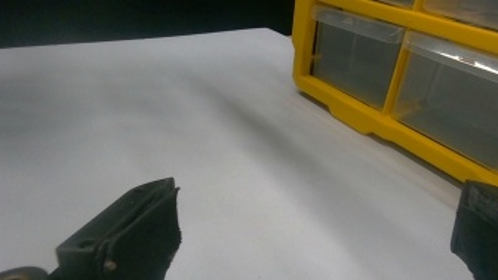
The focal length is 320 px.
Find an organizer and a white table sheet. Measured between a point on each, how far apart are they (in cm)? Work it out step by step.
Organizer: pixel (469, 108), depth ≈ 25.4 cm
White table sheet: pixel (316, 270), depth ≈ 19.8 cm
Difference across the image ≈ 16.9 cm
Depth difference = 25.4 − 19.8 = 5.6 cm
Straight-line distance = √(difference across the image² + depth difference²) = √(16.9² + 5.6²) = 17.8 cm
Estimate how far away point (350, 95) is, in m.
0.35
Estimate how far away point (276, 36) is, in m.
0.61
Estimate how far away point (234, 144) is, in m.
0.30
